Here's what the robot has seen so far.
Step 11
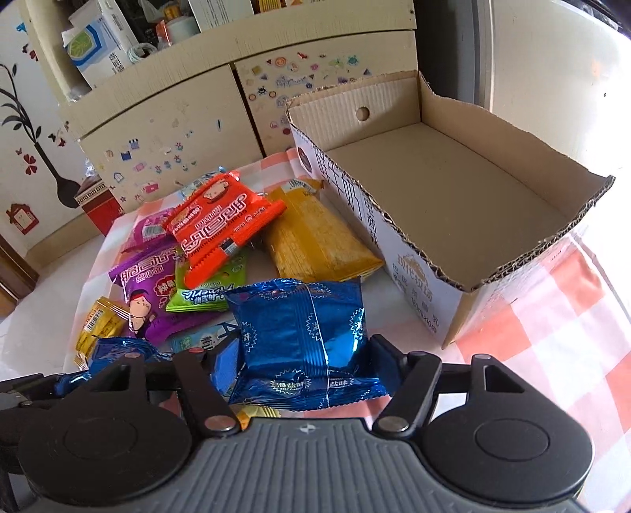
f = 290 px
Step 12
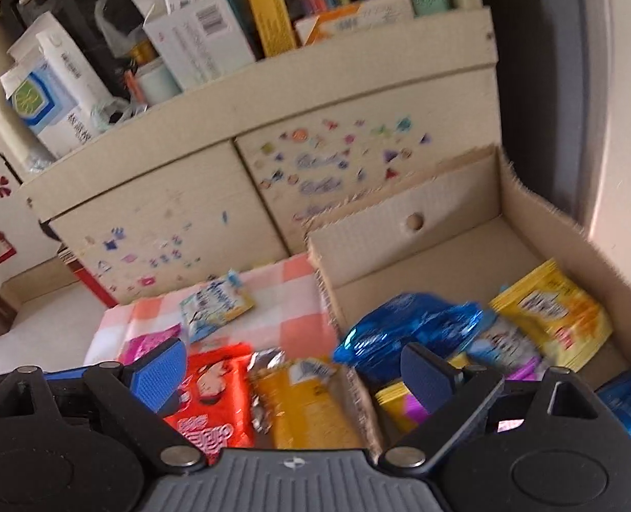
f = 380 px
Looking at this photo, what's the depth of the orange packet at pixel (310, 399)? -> 0.241 metres
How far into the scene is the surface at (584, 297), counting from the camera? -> 0.220 metres
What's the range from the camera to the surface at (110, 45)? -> 0.334 metres
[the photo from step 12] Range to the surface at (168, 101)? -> 0.314 metres
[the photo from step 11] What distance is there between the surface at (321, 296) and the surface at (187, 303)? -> 0.123 metres
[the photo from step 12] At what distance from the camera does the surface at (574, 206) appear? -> 0.354 metres
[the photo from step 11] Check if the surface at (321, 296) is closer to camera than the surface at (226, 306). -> Yes
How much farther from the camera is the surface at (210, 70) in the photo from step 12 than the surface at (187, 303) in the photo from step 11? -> 0.094 metres
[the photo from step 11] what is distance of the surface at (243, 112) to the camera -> 0.360 metres
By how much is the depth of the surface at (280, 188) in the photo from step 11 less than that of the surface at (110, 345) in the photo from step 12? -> 0.159 metres
